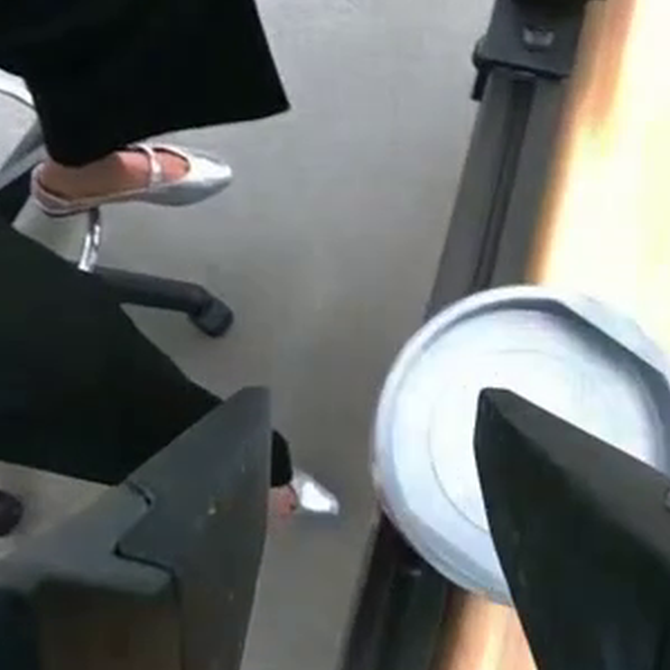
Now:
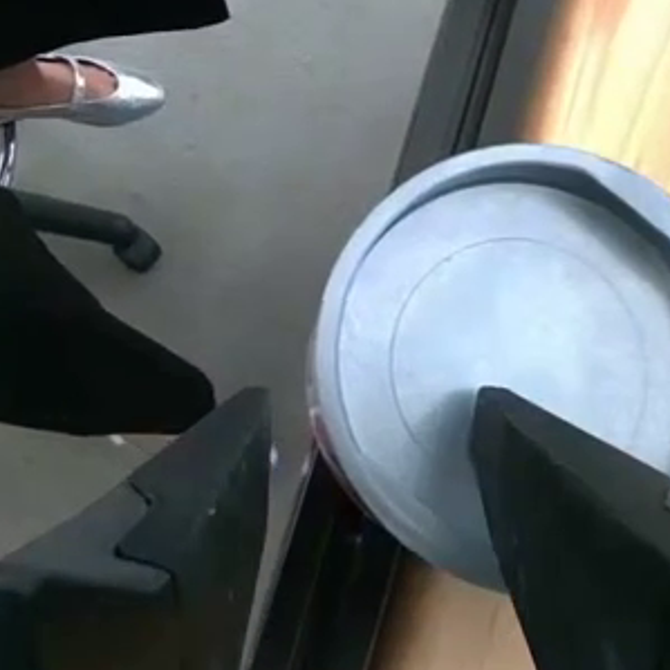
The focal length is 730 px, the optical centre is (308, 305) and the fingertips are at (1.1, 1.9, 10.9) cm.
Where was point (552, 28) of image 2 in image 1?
[550, 173]
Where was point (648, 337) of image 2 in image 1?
[620, 420]
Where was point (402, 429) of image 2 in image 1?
[443, 499]
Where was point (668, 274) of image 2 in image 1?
[632, 369]
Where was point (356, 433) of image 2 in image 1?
[410, 498]
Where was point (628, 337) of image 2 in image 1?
[606, 419]
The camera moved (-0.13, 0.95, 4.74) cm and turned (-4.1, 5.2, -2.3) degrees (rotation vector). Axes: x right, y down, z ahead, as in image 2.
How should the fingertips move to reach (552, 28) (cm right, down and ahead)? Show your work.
Match in image 1: (550, 173)
Lens distortion: small
With the camera's turn undone = (550, 173) rotated by (4.1, -5.2, 2.3) degrees = (487, 131)
Shift in y = 131 - 28 = 103 px
Pixels from centre = 131 - 305 = -174 px
Depth = (focal length × move down - pixels from centre × move ahead) / shift = (730 × 0.95 - (-174) × 4.74) / 103 = (693.5 - (-824.76)) / 103 = 1518.26 / 103 = 14.7 cm
Right of the camera = (x - centre x) × depth / focal length = (552 - 308) × 14.7 / 730 = 4.9 cm
Down from the camera = (y - centre y) × depth / focal length = (28 - 305) × 14.7 / 730 = -5.6 cm
From the fingertips = (right, down, depth) - fingertips = (4.9, -5.6, 14.7) - (1.1, 1.9, 10.9) = (3.8, -7.5, 3.8) cm
Is that point where the fingertips would close? no
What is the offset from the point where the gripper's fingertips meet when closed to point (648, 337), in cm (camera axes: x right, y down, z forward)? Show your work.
Match in image 1: (620, 420)
Lens distortion: small
With the camera's turn undone = (620, 420) rotated by (4.1, -5.2, 2.3) degrees = (538, 375)
Shift in x = 538 - 648 = -110 px
Pixels from centre = 538 - 308 = 230 px
Depth = (focal length × move right - pixels from centre × move ahead) / shift = (730 × (-0.13) - 230 × 4.74) / (-110) = (-94.9 - 1090.2) / (-110) = -1185.1 / (-110) = 10.8 cm
Right of the camera = (x - centre x) × depth / focal length = (648 - 308) × 10.8 / 730 = 5.0 cm
Down from the camera = (y - centre y) × depth / focal length = (337 - 305) × 10.8 / 730 = 0.5 cm
From the fingertips = (right, down, depth) - fingertips = (5.0, 0.5, 10.8) - (1.1, 1.9, 10.9) = (3.9, -1.4, -0.1) cm
Is that point where the fingertips would close? maybe
